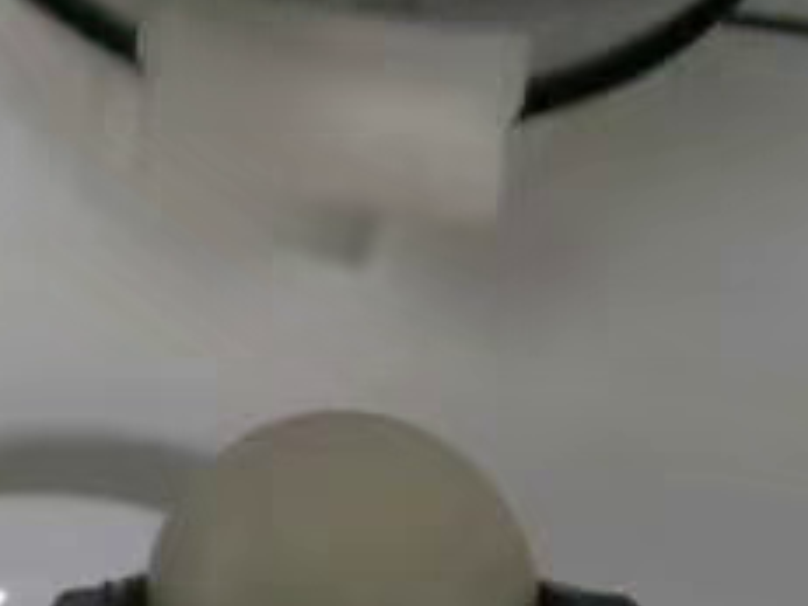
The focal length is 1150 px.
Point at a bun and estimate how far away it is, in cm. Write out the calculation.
Pixel: (334, 562)
Edge pixels: (152, 562), (533, 562)
Apparent span = 533 − 152 = 381 px
Physical span ≈ 7.8 cm
Depth = focal length × physical span ÷ apparent span = 1150 × 7.8 ÷ 381 = 23.5 cm
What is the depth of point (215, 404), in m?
0.428
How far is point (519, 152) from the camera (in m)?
0.468
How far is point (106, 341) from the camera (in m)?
0.427
